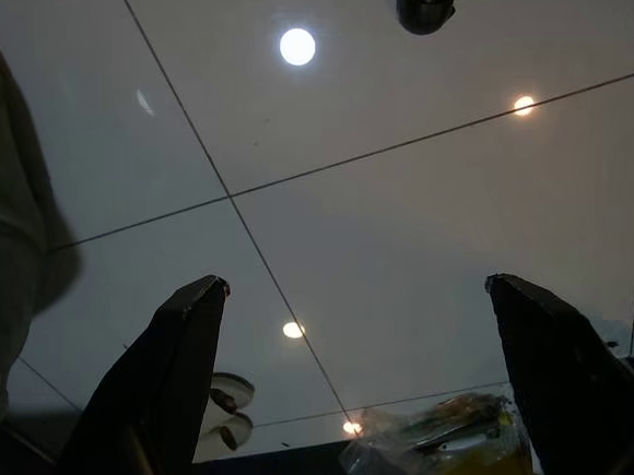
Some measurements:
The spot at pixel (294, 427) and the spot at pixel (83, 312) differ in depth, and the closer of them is the spot at pixel (83, 312).
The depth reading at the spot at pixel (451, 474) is 1019 millimeters.
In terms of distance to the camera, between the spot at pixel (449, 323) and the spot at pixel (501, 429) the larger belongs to the spot at pixel (501, 429).
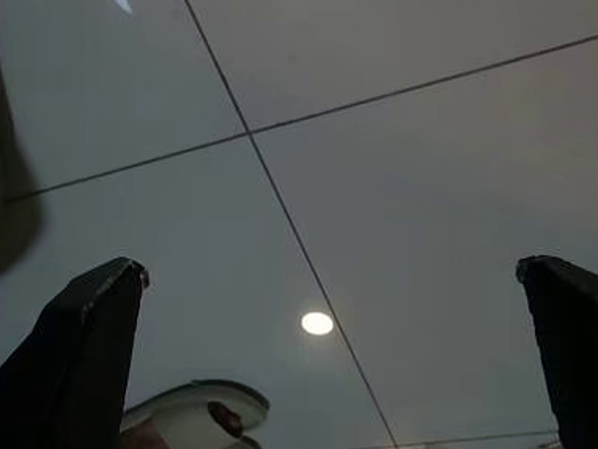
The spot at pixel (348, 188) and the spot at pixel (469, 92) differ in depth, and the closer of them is the spot at pixel (469, 92).
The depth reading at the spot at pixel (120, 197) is 748 millimeters.
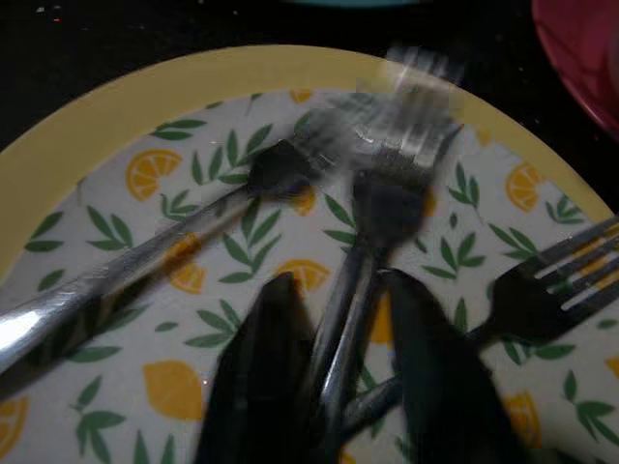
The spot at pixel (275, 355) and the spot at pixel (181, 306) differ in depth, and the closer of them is the spot at pixel (275, 355).
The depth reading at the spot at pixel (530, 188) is 132 millimeters.
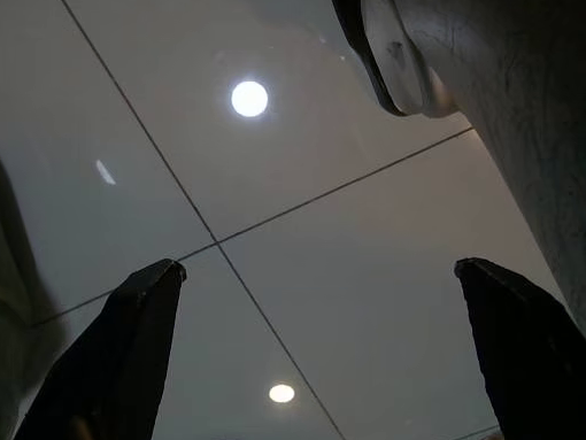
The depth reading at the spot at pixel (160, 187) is 629 millimeters.
